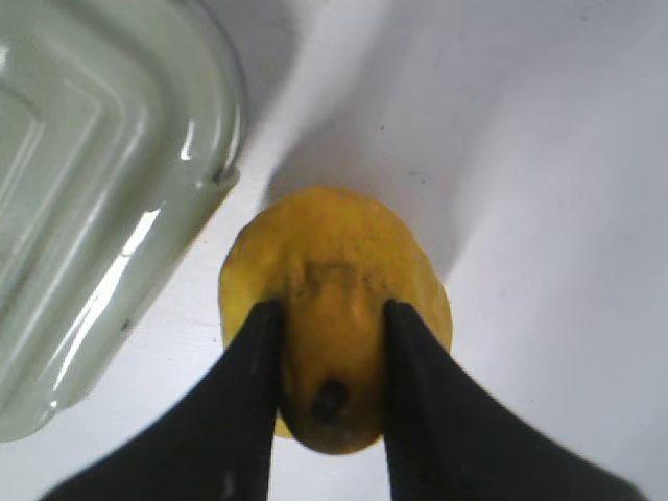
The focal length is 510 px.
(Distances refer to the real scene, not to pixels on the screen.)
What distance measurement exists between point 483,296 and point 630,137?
7.7 cm

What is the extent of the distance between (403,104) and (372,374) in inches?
4.17

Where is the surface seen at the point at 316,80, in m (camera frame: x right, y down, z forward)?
(-0.007, -0.053, 0.180)

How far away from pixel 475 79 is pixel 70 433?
0.767 ft

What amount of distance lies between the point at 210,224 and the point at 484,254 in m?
0.108

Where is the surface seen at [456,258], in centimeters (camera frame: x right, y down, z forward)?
(4.7, 1.0, 19.9)

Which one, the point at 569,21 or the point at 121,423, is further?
the point at 121,423

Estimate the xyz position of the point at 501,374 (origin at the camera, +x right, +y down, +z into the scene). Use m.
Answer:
(0.069, 0.059, 0.215)

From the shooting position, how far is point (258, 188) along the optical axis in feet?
0.640

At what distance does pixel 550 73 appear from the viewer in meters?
0.175

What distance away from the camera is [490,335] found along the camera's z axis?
0.210 metres

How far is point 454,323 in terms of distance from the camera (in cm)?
20.9

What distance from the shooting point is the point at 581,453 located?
22.5 centimetres

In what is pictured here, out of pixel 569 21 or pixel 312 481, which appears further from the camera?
pixel 312 481

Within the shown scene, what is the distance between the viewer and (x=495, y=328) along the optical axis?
8.19 inches

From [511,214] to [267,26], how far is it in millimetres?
111

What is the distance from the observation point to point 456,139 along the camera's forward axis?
18.4 centimetres

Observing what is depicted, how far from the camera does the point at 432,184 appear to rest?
190 mm

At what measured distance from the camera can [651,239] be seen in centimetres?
19.2

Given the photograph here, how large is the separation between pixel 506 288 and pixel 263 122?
113 mm
